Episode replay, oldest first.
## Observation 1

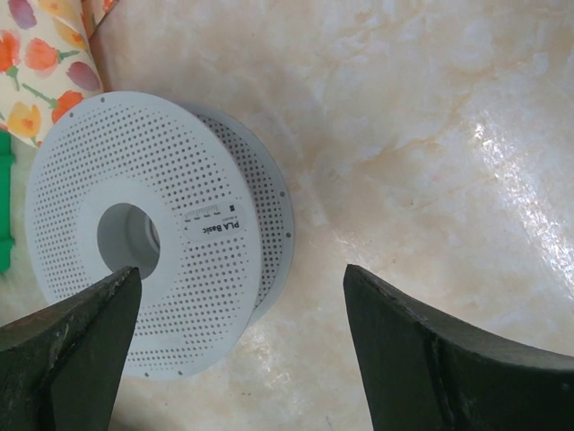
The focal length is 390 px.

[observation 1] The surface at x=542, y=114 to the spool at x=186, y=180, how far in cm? ~20.9 cm
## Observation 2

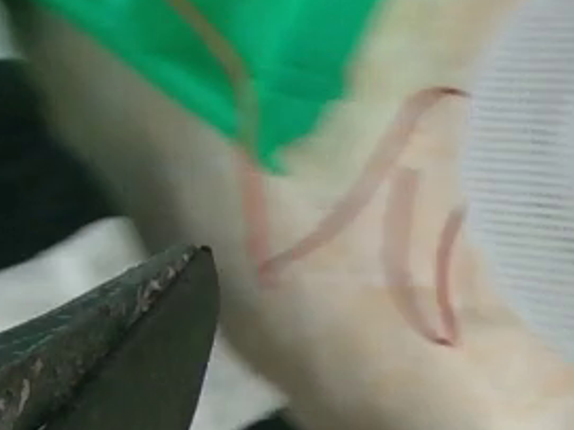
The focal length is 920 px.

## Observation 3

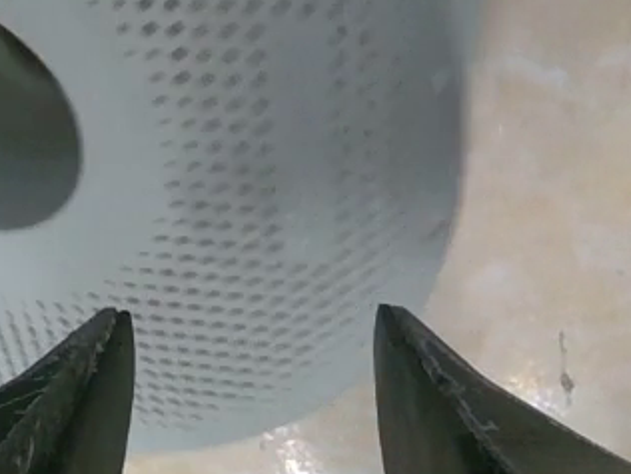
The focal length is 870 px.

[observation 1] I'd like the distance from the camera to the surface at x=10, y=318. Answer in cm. ~40.7 cm
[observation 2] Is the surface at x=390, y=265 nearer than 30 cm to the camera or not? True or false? false
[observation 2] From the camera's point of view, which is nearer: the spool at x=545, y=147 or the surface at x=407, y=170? the spool at x=545, y=147
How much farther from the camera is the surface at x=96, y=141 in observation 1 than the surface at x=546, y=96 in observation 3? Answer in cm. 3.4 cm
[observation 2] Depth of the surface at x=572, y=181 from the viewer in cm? ~38.2 cm
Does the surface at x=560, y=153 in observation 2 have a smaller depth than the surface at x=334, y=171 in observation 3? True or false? false
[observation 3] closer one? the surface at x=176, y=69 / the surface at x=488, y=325 the surface at x=176, y=69
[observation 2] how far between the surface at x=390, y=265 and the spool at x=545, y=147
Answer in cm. ~14.8 cm
